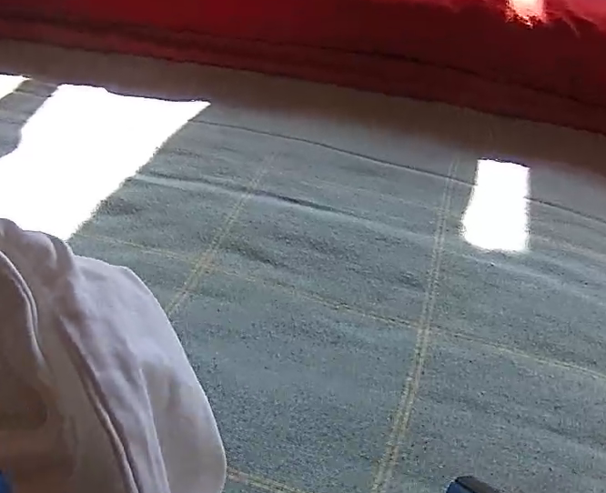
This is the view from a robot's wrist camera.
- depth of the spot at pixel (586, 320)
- About 45.8 cm from the camera.
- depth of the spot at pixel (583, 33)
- About 68.5 cm from the camera.
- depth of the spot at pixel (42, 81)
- About 73.1 cm from the camera.
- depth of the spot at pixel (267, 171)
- About 58.5 cm from the camera.
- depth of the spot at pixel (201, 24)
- About 77.5 cm from the camera.
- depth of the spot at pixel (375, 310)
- About 44.6 cm from the camera.
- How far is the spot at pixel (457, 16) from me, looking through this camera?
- Looks like 71.0 cm.
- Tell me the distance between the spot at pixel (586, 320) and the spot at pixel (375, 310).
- Roughly 15.8 cm in a straight line.
